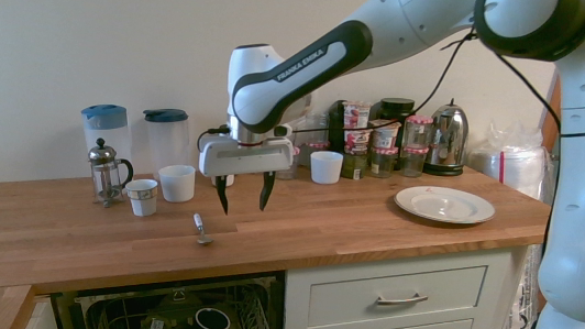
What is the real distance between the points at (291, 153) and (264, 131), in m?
0.206
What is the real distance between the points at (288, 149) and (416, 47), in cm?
35.3
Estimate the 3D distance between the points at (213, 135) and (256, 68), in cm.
15.7
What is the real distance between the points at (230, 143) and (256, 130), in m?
0.154
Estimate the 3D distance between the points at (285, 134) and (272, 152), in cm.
5.0
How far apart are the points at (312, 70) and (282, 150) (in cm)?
28.8
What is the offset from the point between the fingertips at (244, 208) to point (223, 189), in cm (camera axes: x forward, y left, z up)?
-5.3, 4.4, 3.8
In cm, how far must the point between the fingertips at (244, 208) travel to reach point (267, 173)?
9.8
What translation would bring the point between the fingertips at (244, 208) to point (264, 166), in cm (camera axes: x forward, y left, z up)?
-5.8, -4.2, 8.7
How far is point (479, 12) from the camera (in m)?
0.570
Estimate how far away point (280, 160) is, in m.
0.940
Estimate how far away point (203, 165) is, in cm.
89.2
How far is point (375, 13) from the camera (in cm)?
61.1
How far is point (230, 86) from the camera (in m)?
0.842
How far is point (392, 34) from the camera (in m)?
0.610
